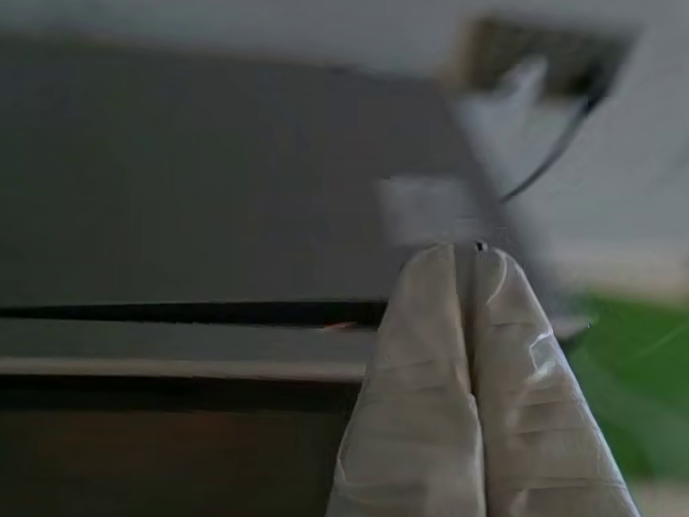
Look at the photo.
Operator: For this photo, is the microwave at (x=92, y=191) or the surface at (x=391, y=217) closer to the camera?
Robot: The microwave at (x=92, y=191)
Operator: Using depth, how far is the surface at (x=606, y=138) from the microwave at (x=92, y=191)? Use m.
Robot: 0.597 m
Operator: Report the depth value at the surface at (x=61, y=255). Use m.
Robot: 0.409 m
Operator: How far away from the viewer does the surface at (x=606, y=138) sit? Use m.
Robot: 0.794 m
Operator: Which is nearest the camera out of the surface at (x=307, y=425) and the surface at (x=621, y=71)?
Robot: The surface at (x=307, y=425)
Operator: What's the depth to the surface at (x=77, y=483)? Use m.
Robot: 0.428 m
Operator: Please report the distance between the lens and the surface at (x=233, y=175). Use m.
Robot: 0.521 m
